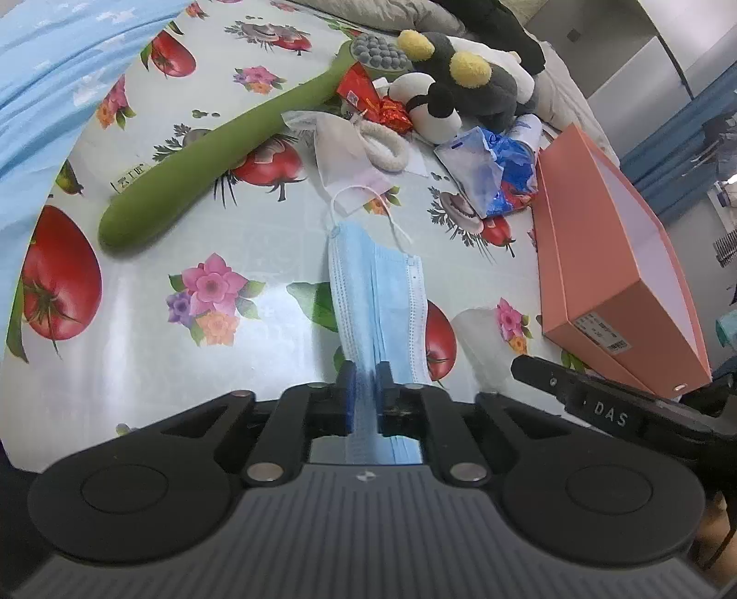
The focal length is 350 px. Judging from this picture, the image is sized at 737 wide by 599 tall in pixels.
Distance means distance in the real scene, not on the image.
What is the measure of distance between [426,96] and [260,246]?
255 mm

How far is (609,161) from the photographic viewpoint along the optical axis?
1.461ft

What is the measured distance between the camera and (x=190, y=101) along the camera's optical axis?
9.80 inches

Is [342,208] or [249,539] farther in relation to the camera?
[342,208]

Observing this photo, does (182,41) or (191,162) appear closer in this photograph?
(191,162)

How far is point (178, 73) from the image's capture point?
0.249m

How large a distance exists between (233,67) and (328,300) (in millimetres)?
283

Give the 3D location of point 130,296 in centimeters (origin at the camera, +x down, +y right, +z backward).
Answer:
(0.4, -13.8, -16.6)

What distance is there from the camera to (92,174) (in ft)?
0.500

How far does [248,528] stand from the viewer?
0.042m

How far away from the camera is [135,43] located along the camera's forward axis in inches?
9.43

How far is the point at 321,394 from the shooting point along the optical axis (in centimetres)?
10.1

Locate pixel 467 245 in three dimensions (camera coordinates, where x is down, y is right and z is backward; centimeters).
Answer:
(-4.4, 9.9, -33.0)

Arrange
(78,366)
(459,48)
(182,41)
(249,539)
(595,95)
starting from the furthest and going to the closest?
(595,95) → (459,48) → (182,41) → (78,366) → (249,539)

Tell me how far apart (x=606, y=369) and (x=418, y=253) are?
27.5 centimetres

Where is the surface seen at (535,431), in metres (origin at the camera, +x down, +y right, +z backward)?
(0.035, 0.042, -0.074)

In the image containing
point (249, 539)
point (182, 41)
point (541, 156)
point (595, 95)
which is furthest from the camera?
point (595, 95)

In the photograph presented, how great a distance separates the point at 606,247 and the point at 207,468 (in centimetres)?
35.8

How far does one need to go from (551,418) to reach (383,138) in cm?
31.8

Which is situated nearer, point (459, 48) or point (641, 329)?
point (641, 329)

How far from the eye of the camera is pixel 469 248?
32.9cm

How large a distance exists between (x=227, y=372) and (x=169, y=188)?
11.8 centimetres

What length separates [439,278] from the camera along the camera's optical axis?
0.947 feet
